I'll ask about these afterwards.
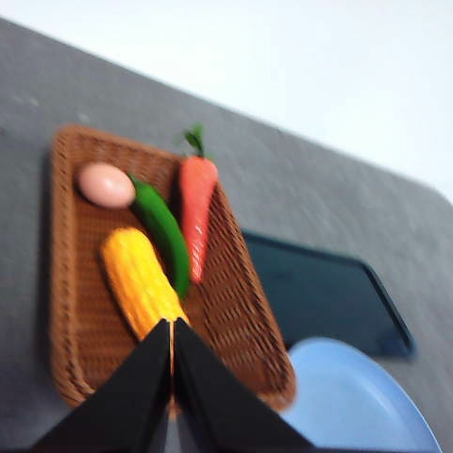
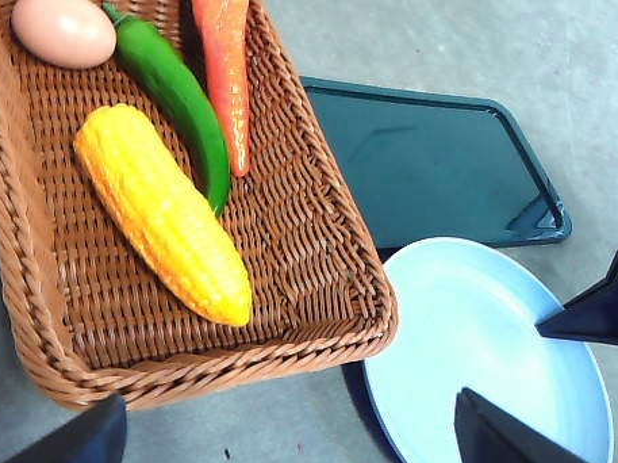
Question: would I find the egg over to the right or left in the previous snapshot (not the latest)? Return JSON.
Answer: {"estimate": "left"}

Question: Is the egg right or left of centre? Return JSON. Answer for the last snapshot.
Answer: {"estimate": "left"}

